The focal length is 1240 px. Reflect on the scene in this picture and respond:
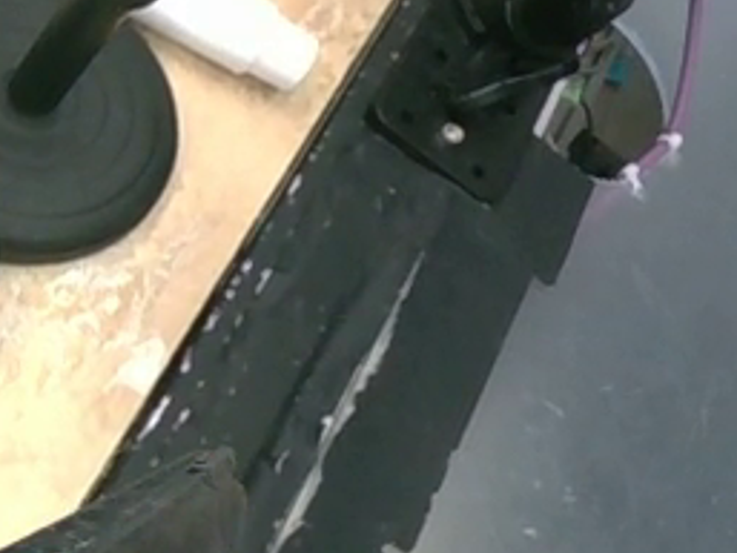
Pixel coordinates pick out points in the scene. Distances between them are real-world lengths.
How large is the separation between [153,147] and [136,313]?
0.061 meters

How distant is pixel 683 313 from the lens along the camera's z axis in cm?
59.3

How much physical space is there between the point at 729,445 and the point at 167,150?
0.959 feet

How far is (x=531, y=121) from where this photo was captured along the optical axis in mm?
577

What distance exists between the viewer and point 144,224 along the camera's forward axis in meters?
0.486

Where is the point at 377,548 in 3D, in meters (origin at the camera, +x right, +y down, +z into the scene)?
(0.005, 0.103, 0.480)

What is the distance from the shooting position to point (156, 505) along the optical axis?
0.422ft

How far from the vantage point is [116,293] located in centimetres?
47.3

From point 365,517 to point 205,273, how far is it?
0.110 metres

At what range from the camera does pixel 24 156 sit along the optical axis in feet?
1.496

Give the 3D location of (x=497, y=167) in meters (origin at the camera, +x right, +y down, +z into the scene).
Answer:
(0.059, -0.049, 0.559)

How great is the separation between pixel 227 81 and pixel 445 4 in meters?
0.114

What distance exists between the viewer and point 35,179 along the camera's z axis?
0.456 meters

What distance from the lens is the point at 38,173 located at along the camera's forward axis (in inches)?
17.99

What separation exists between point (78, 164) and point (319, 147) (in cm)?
10.3

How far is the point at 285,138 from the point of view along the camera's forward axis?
20.71 inches

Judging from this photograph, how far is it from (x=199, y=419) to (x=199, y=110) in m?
0.125

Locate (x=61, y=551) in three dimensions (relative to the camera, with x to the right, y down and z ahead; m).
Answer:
(-0.025, 0.024, 0.115)
